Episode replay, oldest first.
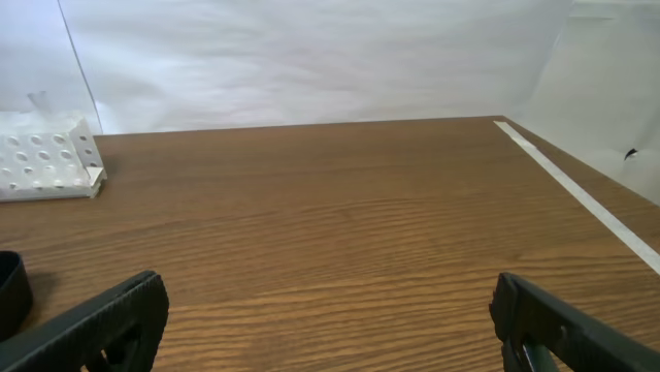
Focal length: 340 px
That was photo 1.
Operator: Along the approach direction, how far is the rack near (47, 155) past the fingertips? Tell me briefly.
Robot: About 251 mm along the axis.
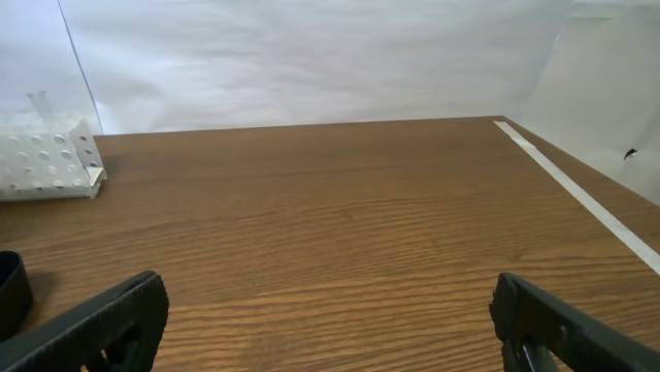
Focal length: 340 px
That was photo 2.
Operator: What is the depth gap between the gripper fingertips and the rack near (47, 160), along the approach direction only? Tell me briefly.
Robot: 250 mm.
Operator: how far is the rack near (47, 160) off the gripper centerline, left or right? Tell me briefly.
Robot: Just about 343 mm left.
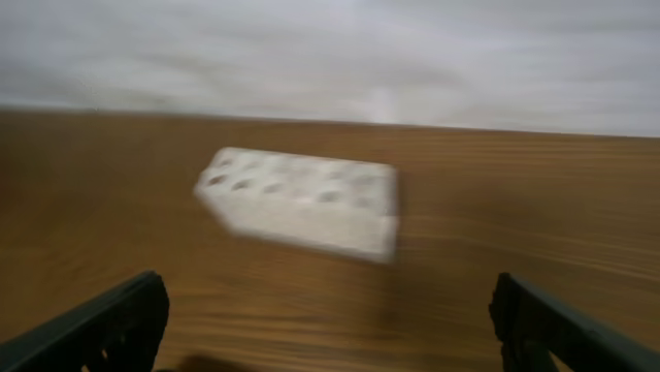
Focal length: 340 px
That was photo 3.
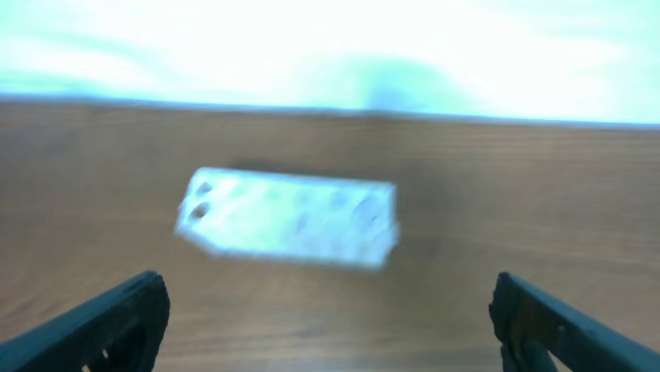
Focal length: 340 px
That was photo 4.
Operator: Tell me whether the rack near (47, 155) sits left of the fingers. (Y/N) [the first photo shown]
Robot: Y
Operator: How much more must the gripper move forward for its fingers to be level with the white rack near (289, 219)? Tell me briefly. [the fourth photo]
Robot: 154 mm.
